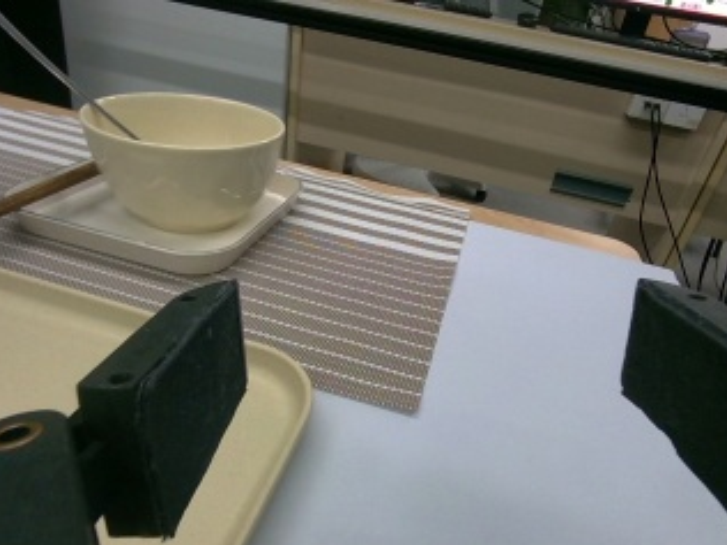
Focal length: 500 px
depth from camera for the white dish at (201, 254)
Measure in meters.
About 0.278 m

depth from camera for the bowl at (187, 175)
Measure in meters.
About 0.279 m

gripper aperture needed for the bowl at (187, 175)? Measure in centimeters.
About 10.3 cm

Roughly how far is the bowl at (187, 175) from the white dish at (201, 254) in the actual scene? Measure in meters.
About 0.045 m

